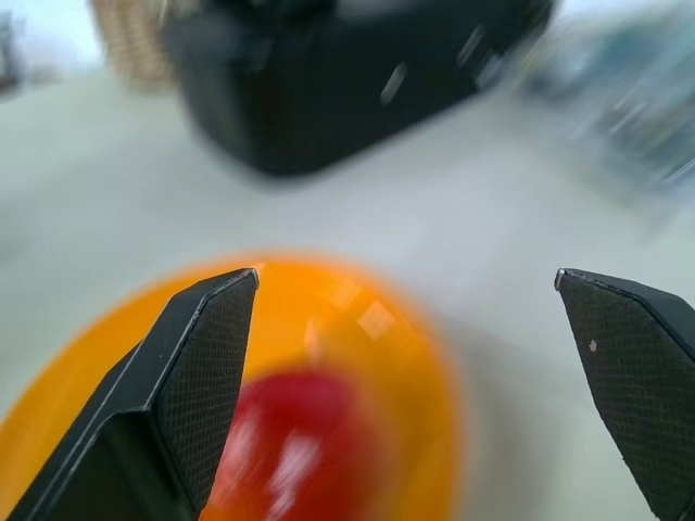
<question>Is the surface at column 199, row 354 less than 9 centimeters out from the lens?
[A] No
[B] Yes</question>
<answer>B</answer>
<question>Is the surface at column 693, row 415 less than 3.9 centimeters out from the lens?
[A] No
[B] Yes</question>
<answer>A</answer>
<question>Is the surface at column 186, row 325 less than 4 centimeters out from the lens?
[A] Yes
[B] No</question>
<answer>B</answer>
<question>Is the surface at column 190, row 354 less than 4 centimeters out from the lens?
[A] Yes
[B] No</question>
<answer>B</answer>
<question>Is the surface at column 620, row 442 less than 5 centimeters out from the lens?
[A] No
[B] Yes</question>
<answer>A</answer>
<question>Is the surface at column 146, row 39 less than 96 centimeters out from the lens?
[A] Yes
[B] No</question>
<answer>A</answer>
